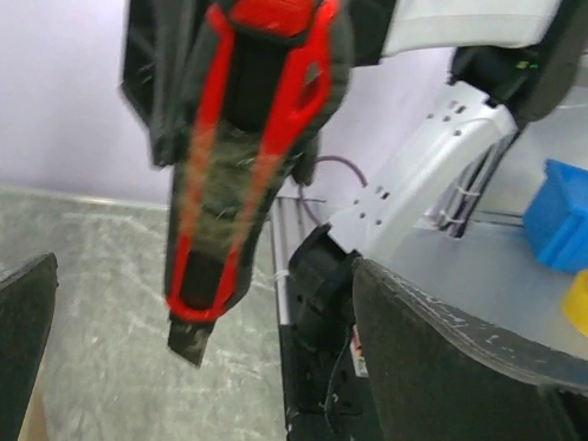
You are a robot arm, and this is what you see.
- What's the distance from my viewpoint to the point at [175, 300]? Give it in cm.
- 19.3 centimetres from the camera.
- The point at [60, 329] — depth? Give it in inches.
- 21.7 inches, roughly.
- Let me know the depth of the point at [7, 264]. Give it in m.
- 0.608 metres from the camera.
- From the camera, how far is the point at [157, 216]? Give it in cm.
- About 74.9 centimetres from the camera.
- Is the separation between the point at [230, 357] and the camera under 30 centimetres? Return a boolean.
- False
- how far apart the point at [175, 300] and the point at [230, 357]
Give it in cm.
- I get 40.3 centimetres.
